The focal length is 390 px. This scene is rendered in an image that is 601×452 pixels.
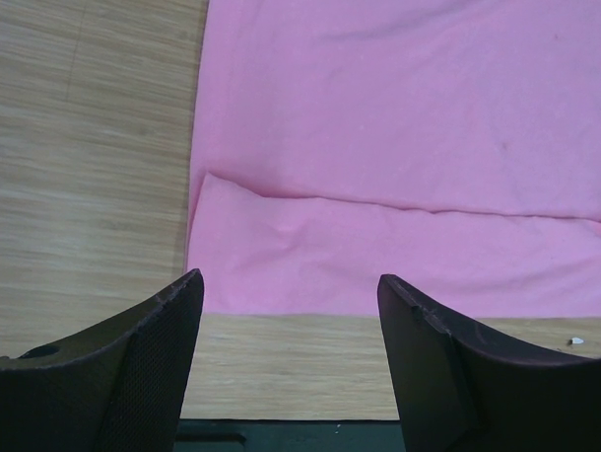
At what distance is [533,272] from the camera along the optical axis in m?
0.370

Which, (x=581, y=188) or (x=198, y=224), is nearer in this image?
(x=198, y=224)

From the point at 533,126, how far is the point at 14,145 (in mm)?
404

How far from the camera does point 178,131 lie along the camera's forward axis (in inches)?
10.72

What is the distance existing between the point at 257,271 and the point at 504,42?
0.277 metres

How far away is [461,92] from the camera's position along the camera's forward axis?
31.7 cm

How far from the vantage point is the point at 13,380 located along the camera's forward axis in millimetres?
48

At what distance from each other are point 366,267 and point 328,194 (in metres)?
0.071

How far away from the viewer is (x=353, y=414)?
351mm

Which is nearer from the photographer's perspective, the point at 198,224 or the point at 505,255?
the point at 198,224

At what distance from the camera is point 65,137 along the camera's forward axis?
25.6cm

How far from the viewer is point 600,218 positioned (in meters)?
0.379

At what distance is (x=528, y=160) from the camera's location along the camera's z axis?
34.5 centimetres

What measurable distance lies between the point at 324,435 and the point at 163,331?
0.982 feet

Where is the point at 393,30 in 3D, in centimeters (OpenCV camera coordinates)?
(7.1, -14.9, 29.5)

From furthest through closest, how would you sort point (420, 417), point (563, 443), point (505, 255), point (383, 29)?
point (505, 255), point (383, 29), point (420, 417), point (563, 443)

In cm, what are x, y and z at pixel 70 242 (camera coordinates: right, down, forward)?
(-16.0, 1.1, 26.8)

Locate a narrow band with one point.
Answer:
[380,254]
